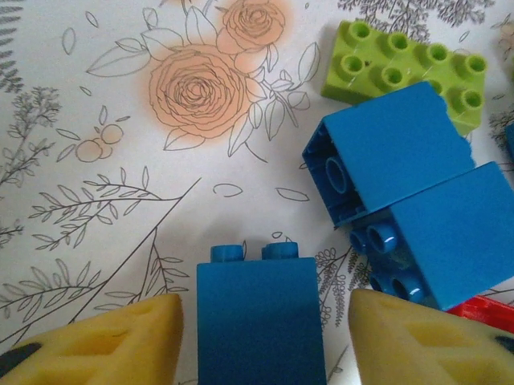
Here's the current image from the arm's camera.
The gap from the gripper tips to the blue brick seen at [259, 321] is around 16 mm.
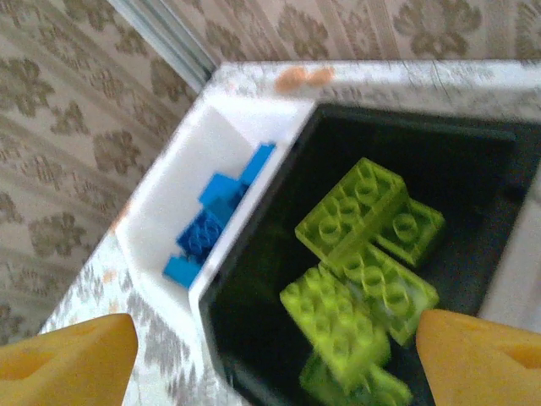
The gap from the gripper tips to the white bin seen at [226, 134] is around 230 mm.
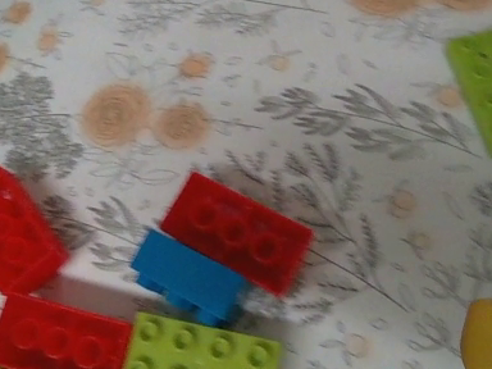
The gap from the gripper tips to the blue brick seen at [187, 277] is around 120 mm.
